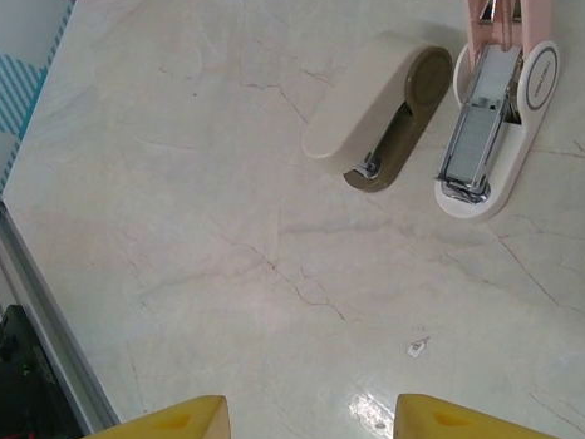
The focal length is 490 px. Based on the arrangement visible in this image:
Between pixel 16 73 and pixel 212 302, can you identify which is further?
pixel 16 73

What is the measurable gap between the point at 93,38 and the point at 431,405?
1.614 feet

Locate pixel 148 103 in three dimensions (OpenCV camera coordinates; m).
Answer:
(-0.109, -0.088, 0.377)

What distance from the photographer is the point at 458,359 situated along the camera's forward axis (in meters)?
0.180

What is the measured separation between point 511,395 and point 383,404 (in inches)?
2.04

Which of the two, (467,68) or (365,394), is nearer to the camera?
(467,68)

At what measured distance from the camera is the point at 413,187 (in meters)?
0.208

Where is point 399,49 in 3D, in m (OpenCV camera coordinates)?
(0.042, -0.066, 0.192)

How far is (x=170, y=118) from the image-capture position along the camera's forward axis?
352 mm

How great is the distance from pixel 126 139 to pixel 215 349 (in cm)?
19.9

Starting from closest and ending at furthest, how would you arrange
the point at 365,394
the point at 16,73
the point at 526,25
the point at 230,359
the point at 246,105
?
the point at 526,25 < the point at 365,394 < the point at 230,359 < the point at 246,105 < the point at 16,73

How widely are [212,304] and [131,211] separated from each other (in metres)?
0.123

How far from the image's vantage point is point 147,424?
77 mm

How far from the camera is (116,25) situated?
1.467 feet

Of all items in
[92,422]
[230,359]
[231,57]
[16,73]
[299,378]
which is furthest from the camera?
[16,73]

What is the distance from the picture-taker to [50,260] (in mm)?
439

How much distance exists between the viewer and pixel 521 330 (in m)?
0.168

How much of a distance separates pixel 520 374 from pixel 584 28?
0.125 meters

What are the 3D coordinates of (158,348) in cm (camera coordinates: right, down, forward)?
(-8.3, 8.0, 30.6)

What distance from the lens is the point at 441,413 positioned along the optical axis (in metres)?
0.078

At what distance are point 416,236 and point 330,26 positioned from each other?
0.419 ft

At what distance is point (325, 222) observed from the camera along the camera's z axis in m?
0.237
